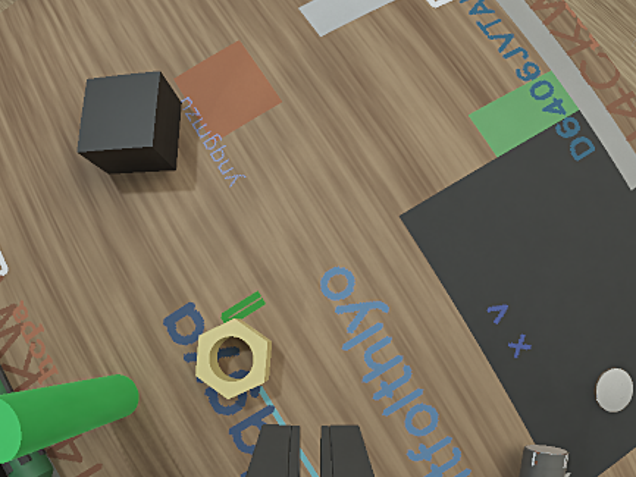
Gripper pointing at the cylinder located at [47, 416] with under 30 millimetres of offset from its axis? no
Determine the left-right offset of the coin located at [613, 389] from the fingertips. That's 12.4 centimetres right.
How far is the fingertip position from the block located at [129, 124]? The fingertips are 14.0 centimetres from the block located at [129, 124].
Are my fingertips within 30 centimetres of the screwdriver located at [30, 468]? yes
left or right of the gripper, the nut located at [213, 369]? The nut located at [213, 369]? left.
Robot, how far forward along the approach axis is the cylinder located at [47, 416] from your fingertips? 2.5 centimetres along the approach axis.
